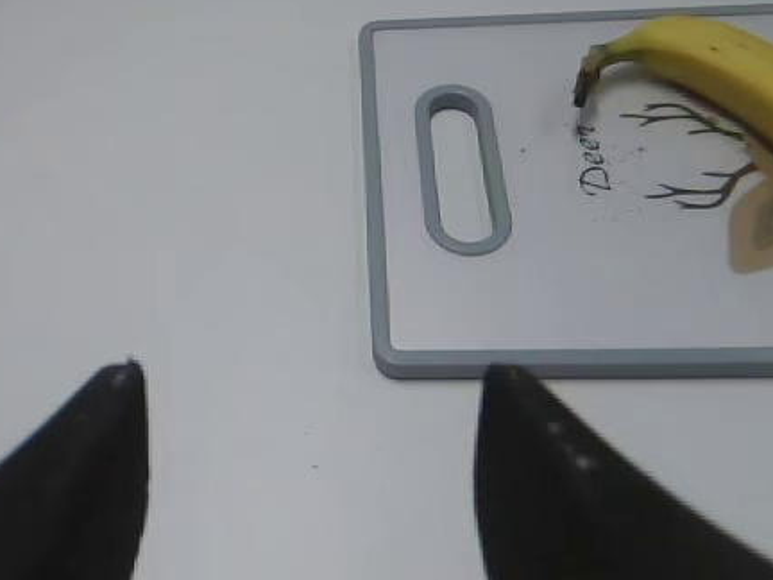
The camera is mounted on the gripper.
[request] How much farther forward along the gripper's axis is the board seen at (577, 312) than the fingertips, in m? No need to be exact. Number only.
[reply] 0.24
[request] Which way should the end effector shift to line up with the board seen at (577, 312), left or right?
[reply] right
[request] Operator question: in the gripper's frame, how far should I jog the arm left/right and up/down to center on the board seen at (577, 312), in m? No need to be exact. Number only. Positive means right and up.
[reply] [0.12, -0.11]
